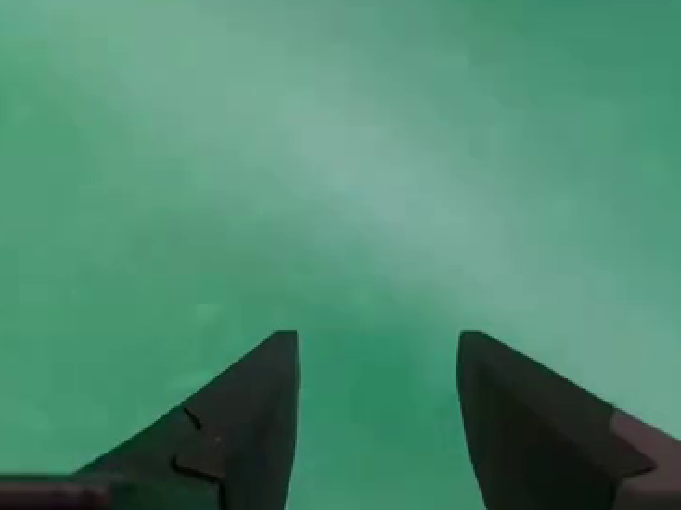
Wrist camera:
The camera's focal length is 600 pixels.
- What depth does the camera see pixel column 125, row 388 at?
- about 0.218 m
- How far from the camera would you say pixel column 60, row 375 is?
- about 0.220 m
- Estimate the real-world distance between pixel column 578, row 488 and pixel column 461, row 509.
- about 0.158 m
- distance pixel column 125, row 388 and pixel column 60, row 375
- about 0.026 m
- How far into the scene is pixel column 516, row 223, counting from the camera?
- about 0.216 m
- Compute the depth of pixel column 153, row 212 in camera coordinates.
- about 0.223 m
